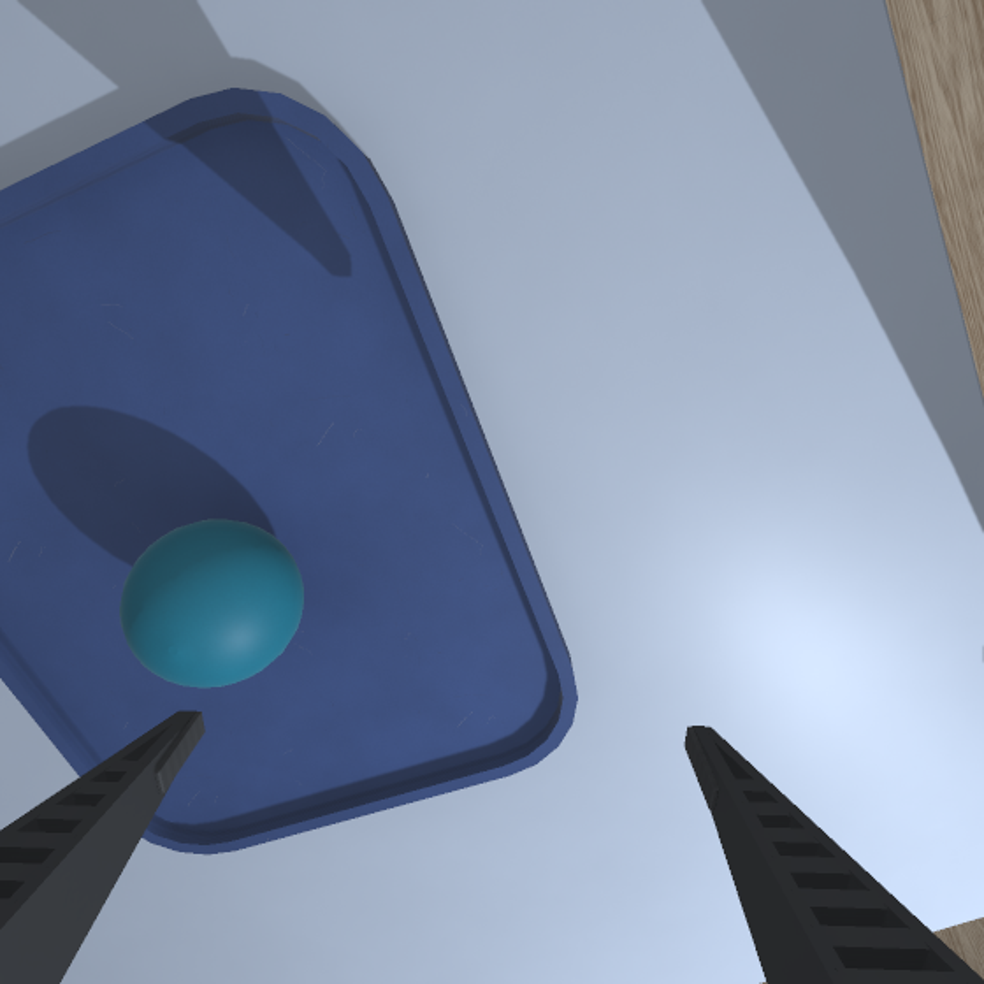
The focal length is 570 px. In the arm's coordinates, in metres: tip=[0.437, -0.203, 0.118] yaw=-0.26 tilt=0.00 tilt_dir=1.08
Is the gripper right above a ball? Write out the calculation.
Ball: at (211, 603)
Where the gripper would land: (469, 534)
Gap right in the picture: about -0.074 m
Gap up in the picture: about -0.001 m
Picture right, in the arm's axes = (cos(yaw), sin(yaw)) = (cos(-0.26), sin(-0.26)) = (0.966, -0.257)
Picture up, in the arm's axes = (-sin(yaw), cos(yaw)) = (0.257, 0.966)
Move = gap right * picture right + gap up * picture up = -0.074 * (0.966, -0.257) + (-0.001) * (0.257, 0.966) = (-0.072, 0.018) m
New position = tip + move = (0.437, -0.203) + (-0.072, 0.018) = (0.365, -0.185) m
Length of the move = sqrt((-0.072)^2 + 0.018^2) = 0.074 m
Lined up (within 0.02 m)? 0.074 >= 0.02, so no
